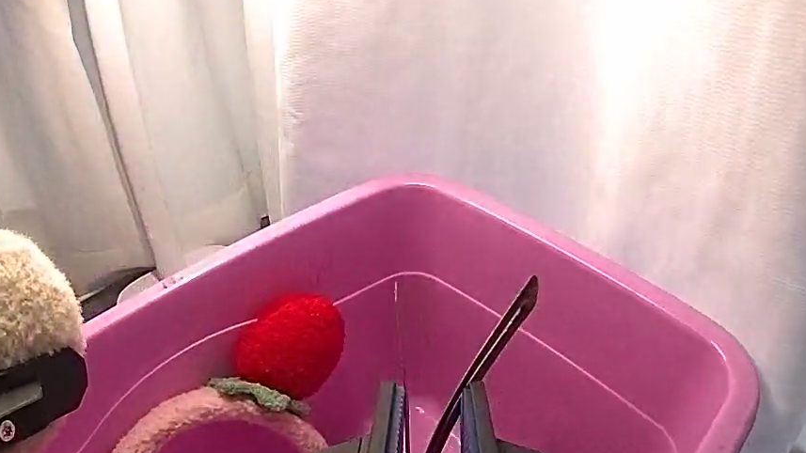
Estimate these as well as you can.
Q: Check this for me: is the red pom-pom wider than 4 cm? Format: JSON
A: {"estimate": true}
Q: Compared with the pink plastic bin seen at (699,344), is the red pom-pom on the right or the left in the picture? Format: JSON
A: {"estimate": "left"}
